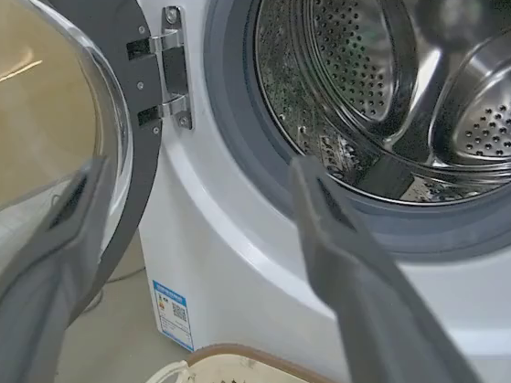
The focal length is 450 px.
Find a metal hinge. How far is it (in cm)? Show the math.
Location: (168, 44)
Edge pixels: (161, 14), (171, 117)
Apparent size = sqrt((171 - 161)**2 + (117 - 14)**2) = 103 px
Physical size ~ 11.4 cm
Depth = focal length * physical size / apparent size = 450 * 11.4 / 103 = 49.8 cm
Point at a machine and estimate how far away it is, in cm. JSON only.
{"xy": [444, 5], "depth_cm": 64.9}
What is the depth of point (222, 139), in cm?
51.3
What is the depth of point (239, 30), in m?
0.463
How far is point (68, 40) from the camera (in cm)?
42.4
